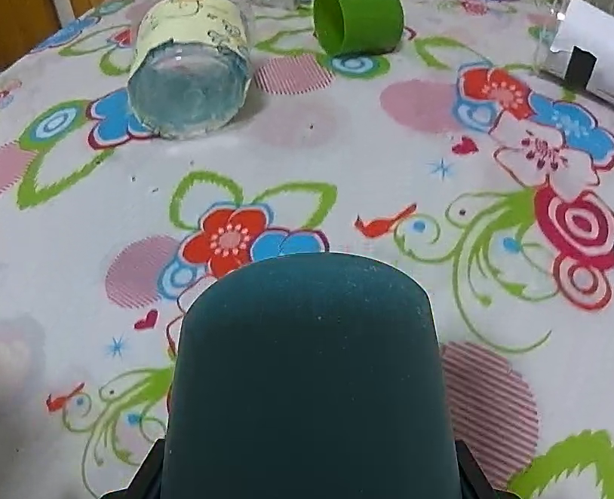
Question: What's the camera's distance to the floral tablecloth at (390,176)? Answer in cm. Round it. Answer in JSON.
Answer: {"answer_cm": 22}

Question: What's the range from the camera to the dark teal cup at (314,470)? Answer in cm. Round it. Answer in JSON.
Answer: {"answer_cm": 7}

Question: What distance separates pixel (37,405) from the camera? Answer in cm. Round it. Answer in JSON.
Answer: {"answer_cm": 15}

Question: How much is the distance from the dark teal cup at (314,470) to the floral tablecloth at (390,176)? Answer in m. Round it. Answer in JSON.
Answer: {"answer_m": 0.17}

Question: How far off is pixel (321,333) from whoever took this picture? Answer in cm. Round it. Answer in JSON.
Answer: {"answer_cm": 8}

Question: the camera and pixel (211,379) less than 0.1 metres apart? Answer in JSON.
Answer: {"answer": true}

